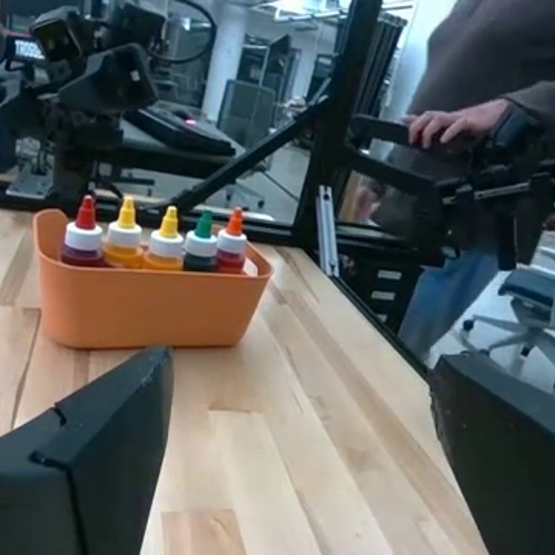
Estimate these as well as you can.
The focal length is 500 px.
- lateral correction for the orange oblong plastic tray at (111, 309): left
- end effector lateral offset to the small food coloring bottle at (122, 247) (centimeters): left: 13.2
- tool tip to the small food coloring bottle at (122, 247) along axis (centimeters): 31.9
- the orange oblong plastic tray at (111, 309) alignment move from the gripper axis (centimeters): left: 13.6 and down: 10.8
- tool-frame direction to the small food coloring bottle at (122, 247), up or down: down
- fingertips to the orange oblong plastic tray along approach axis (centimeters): 28.6
